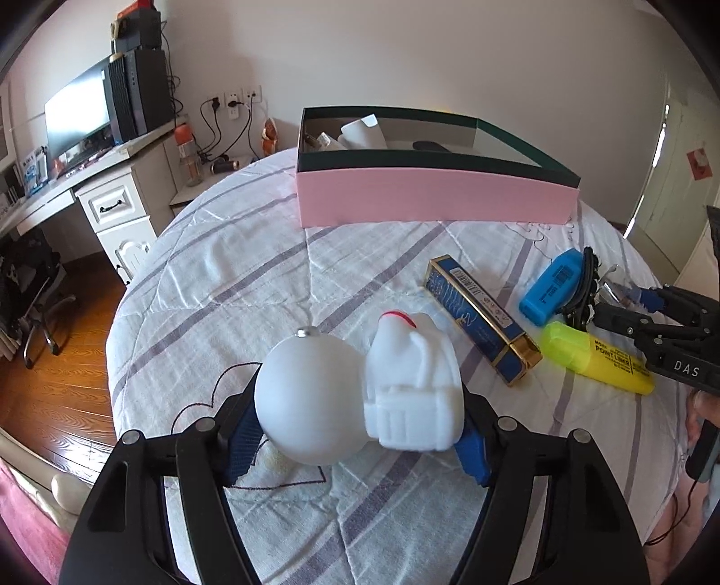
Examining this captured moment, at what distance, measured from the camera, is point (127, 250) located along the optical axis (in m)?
0.792

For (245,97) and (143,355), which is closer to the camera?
(143,355)

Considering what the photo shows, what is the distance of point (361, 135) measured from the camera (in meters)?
0.246

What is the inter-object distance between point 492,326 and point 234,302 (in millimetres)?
138

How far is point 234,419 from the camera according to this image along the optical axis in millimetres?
76

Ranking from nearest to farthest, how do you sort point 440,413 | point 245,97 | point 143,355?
point 440,413 → point 143,355 → point 245,97

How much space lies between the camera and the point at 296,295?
0.153 m

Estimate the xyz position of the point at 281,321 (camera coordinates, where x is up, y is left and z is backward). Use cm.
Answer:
(-1.3, 3.7, -14.0)

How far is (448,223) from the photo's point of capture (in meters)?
0.214

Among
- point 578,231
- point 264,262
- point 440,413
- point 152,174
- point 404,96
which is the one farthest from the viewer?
point 404,96

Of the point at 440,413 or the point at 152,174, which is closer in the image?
the point at 440,413

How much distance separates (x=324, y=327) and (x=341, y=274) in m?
0.041

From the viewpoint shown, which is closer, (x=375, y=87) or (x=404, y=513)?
(x=404, y=513)

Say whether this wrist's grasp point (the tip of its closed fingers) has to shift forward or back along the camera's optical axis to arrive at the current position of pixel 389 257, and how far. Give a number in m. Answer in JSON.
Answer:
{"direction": "forward", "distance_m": 0.049}

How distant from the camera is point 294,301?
0.150 metres

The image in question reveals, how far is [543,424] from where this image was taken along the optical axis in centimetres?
9.9

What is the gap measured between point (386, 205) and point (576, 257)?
0.164 meters

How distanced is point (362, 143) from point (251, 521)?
30.2cm

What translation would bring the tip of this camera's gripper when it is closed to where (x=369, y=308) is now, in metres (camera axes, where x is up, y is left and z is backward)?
(0.028, -0.009, -0.018)

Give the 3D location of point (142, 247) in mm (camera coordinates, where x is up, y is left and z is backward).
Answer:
(181, 789, -806)

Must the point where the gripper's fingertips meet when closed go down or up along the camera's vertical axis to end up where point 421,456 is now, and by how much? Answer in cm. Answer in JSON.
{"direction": "down", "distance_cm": 2.9}

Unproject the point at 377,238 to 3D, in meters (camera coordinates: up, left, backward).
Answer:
(0.041, -0.017, -0.194)

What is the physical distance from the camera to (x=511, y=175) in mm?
194

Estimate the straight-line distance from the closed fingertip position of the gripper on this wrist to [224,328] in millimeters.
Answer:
70

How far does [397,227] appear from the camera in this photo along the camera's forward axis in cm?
20.5

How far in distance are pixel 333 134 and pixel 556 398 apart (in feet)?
1.319

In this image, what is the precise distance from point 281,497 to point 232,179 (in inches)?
11.96
